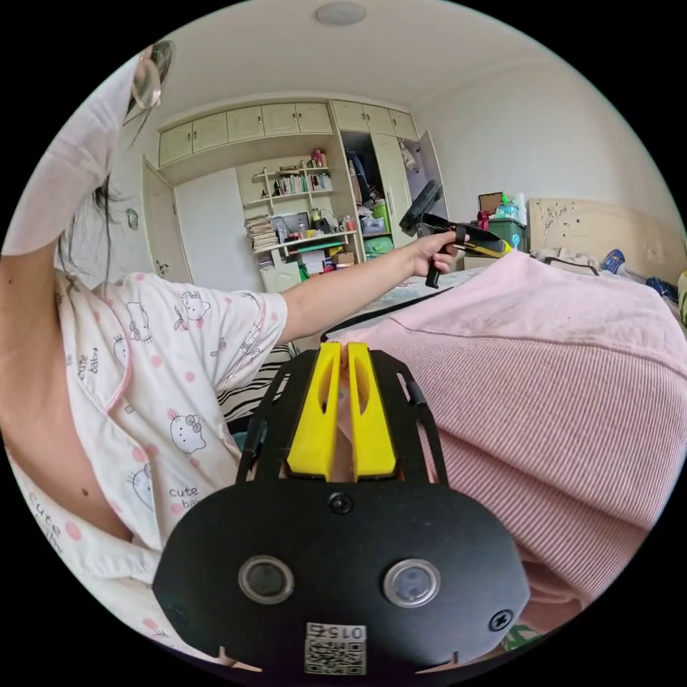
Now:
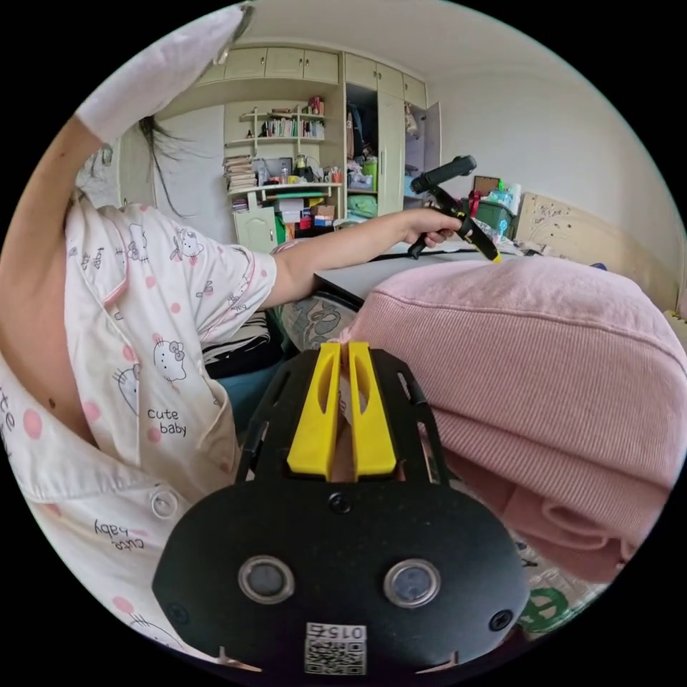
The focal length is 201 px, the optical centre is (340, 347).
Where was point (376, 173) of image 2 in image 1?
[387, 214]
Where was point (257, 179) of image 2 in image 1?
[278, 236]
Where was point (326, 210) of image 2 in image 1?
[346, 258]
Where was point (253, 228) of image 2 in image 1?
[281, 283]
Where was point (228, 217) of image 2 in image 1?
[256, 275]
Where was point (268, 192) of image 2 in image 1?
[289, 248]
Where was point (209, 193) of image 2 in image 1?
[235, 253]
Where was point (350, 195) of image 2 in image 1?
[366, 239]
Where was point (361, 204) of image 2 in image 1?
[377, 247]
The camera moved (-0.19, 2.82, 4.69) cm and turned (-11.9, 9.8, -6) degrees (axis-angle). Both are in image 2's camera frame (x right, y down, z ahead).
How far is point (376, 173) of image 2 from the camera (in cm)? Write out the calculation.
Same point in image 1: (387, 214)
Lens distortion: too large to triangulate
Depth by eye: about 255.9 cm
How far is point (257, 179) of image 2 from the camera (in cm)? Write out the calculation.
Same point in image 1: (278, 236)
Lens distortion: too large to triangulate
Depth by eye: about 208.0 cm
